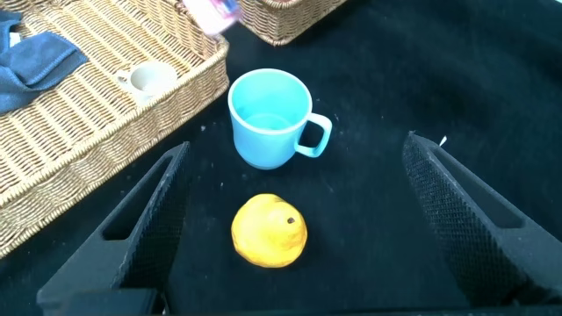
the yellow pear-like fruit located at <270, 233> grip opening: 6.9 cm
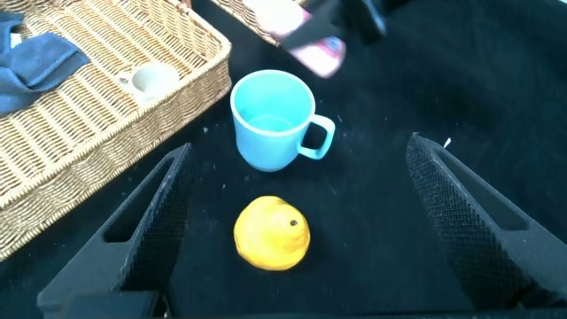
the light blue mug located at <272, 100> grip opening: 7.7 cm
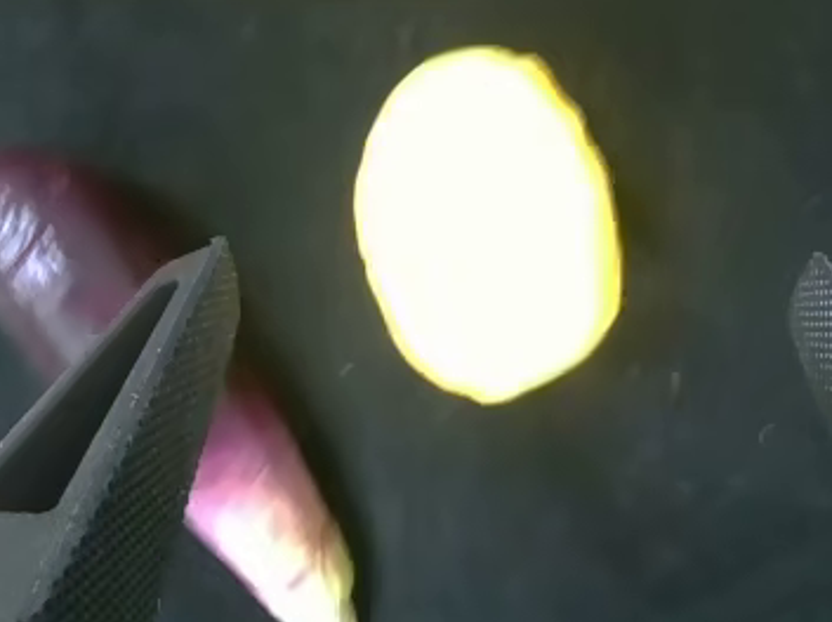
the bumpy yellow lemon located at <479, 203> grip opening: 5.6 cm
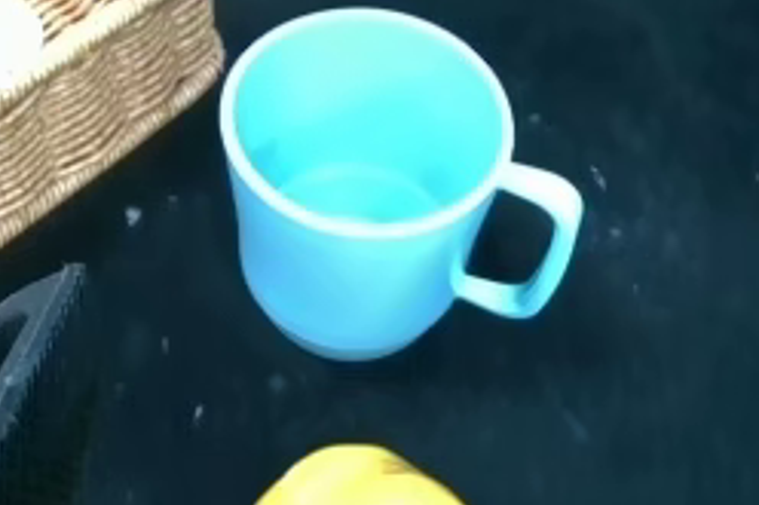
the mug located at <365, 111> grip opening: 7.9 cm
